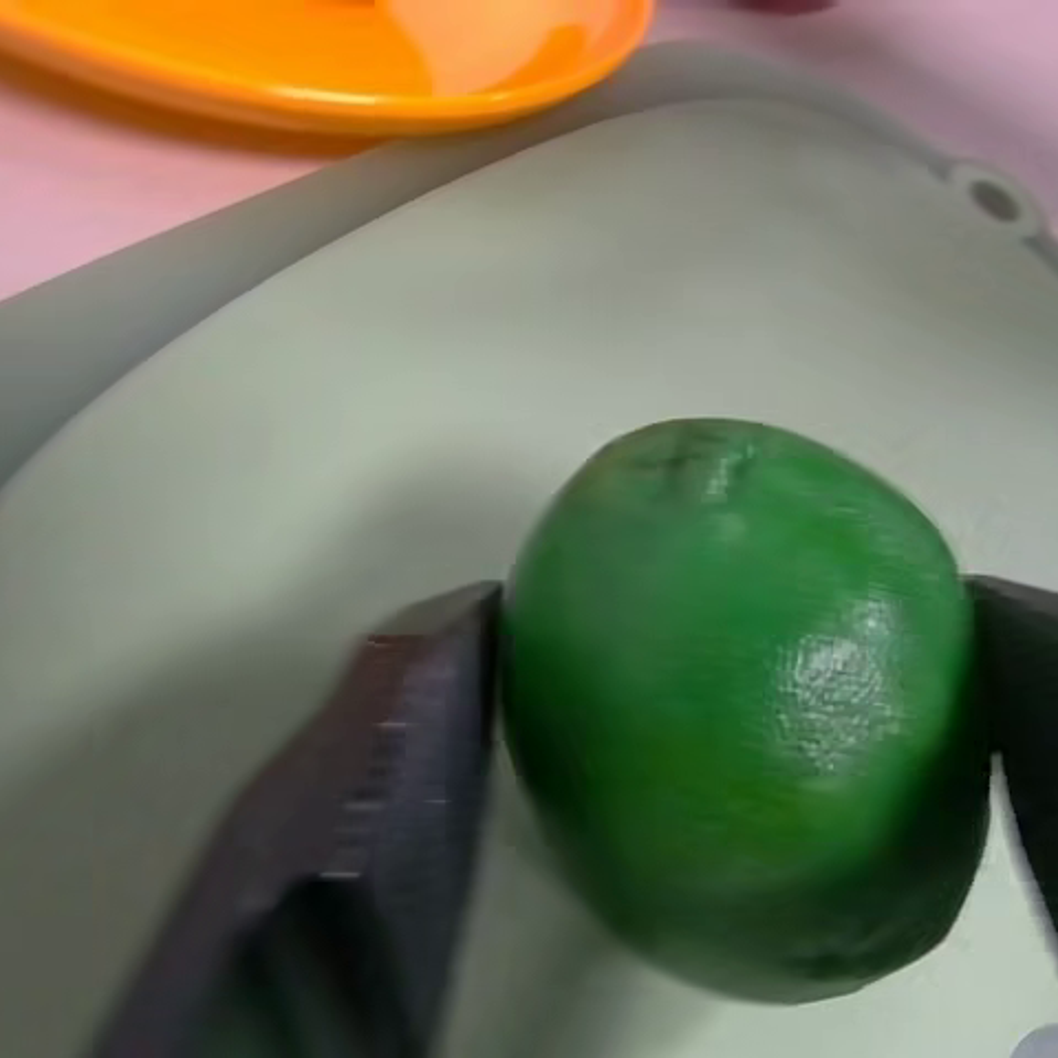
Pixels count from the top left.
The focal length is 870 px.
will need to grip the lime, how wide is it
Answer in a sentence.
The lime measures 5.0 centimeters across.
